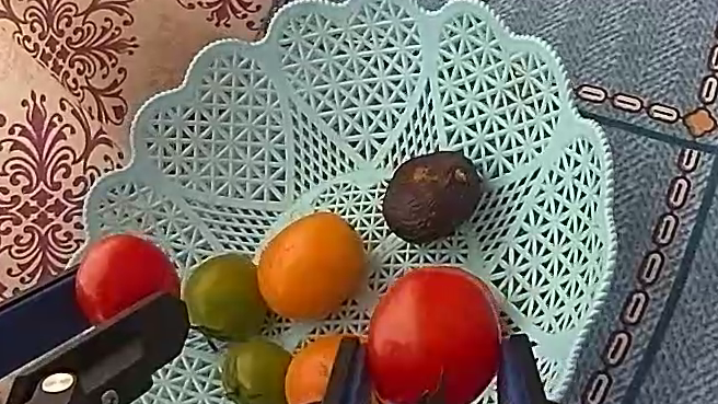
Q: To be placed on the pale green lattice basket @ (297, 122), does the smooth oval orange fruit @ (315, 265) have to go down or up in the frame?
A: up
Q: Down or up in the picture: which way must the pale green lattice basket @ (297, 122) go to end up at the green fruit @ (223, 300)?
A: down
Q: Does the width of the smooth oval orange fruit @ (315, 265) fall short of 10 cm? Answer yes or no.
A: yes
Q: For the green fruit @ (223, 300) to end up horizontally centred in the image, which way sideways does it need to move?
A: right
